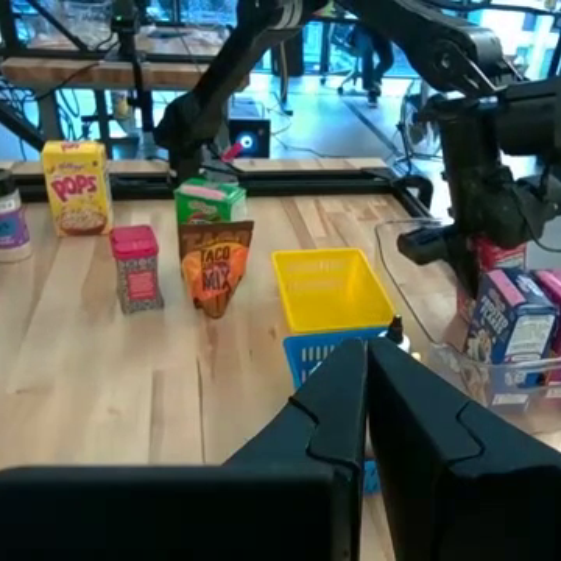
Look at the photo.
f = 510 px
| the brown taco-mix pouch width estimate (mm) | 68 |
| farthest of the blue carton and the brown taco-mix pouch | brown taco-mix pouch |
